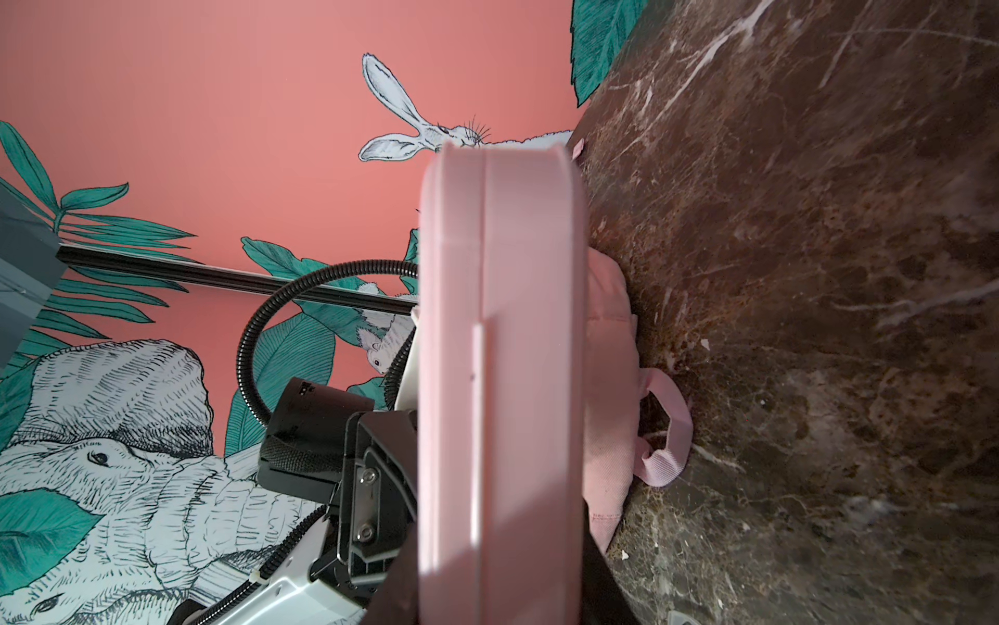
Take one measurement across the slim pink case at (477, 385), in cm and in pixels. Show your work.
Actual span ≈ 2.6 cm
Opposite edges: (419, 385), (581, 387)
Span in pixels = √((581 − 419)² + (387 − 385)²) = 162 px
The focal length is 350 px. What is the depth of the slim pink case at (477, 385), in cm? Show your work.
Depth = focal length × actual span / span in pixels = 350 × 2.6 / 162 = 5.6 cm
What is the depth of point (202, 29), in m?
0.410
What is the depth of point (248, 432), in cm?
78.9
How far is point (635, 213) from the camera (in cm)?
31.1
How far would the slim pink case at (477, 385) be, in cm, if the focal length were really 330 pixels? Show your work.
Depth = focal length × actual span / span in pixels = 330 × 2.6 / 162 = 5.3 cm
